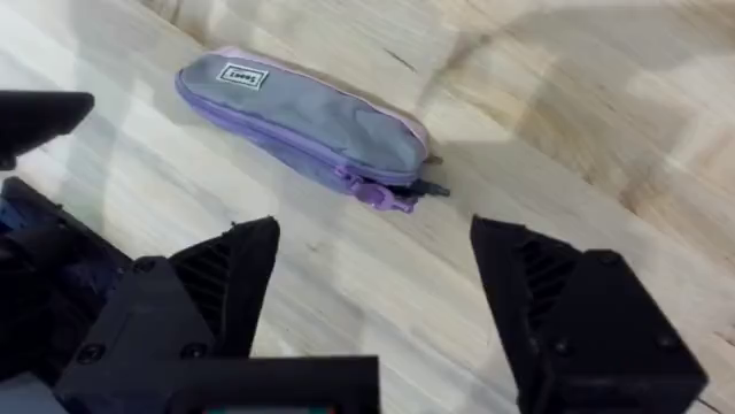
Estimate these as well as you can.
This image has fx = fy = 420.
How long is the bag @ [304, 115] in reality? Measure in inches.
8.6 in
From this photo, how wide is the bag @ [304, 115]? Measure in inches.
3.1 in
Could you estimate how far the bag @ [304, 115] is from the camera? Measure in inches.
13.1 in
